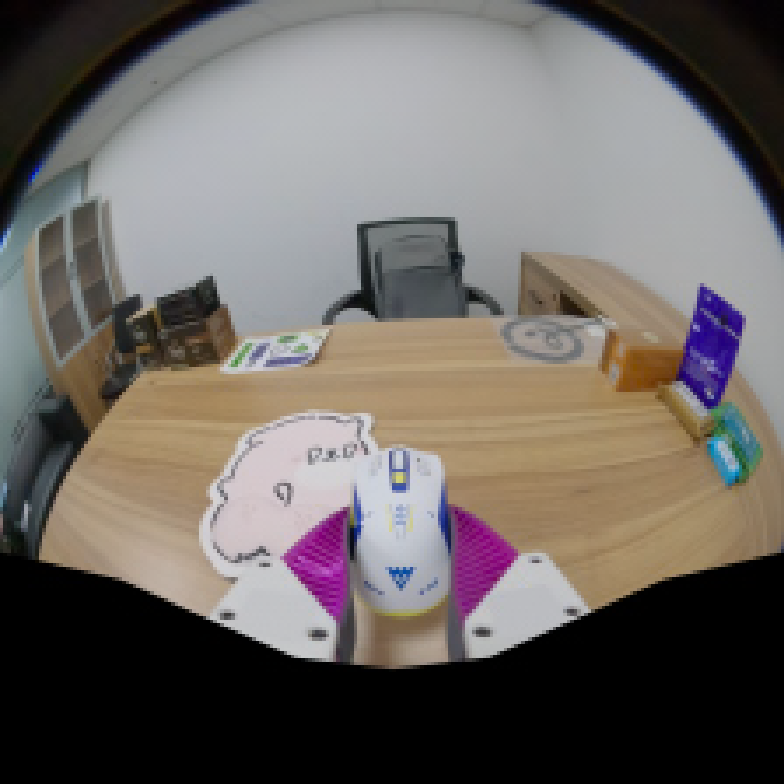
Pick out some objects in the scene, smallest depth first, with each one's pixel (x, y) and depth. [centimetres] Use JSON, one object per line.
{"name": "pink mouse pad", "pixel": [285, 477], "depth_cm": 30.8}
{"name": "orange cardboard box", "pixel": [631, 358], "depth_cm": 33.5}
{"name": "gray cartoon mat", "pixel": [554, 341], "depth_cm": 49.7}
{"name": "white green paper", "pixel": [295, 348], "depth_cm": 56.2}
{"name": "wooden cabinet", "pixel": [544, 292], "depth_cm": 98.7}
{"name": "black office chair", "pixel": [411, 267], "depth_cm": 107.7}

